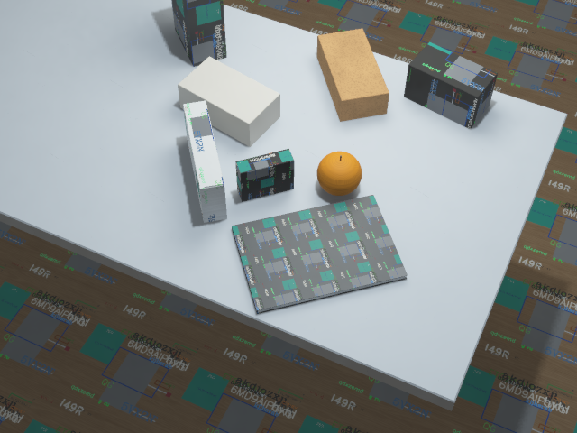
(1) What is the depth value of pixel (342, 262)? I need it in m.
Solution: 1.34 metres
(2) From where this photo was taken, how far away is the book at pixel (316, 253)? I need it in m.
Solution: 1.35 metres
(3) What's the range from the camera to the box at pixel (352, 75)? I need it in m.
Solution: 1.52 metres
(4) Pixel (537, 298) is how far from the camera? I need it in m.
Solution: 2.04 metres
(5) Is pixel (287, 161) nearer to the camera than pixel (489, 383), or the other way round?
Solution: Pixel (287, 161)
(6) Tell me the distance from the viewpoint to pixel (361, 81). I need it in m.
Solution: 1.51 metres
